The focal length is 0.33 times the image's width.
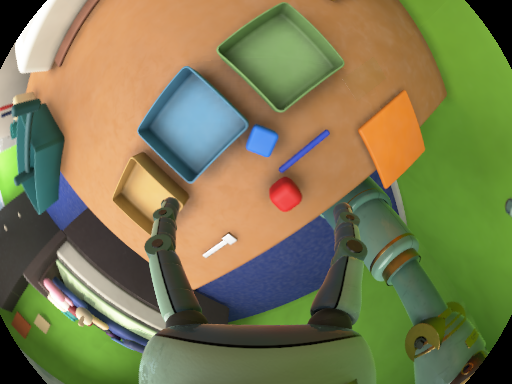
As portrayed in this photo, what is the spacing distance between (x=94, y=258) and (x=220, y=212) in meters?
1.725

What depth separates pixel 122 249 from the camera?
1.393 meters

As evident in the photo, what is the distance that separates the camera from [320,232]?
142.4 centimetres

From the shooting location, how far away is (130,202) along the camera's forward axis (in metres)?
0.401

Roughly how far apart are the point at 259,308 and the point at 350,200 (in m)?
2.354

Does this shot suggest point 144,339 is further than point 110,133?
Yes

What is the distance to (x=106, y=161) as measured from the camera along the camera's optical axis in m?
0.350

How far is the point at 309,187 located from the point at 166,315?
1.281 ft

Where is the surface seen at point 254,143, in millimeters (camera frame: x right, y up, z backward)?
(-3, 86, -296)

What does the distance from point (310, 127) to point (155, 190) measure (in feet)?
1.311

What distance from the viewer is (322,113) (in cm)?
31.2

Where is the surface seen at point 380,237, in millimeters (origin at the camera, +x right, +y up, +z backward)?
(327, -120, -356)

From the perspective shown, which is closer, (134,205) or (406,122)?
(406,122)

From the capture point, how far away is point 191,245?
478 mm

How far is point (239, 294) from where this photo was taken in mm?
1905

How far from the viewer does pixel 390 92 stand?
0.273 m

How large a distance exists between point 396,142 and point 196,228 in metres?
0.581

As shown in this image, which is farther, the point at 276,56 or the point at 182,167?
the point at 182,167

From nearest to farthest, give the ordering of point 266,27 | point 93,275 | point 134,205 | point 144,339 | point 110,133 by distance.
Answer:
1. point 266,27
2. point 110,133
3. point 134,205
4. point 93,275
5. point 144,339

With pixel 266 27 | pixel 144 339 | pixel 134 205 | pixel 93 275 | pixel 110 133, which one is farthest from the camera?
pixel 144 339

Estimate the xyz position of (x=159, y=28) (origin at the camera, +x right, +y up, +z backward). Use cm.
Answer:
(-21.5, 36.4, -20.9)

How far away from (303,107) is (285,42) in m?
0.144

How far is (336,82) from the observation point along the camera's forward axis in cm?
27.9
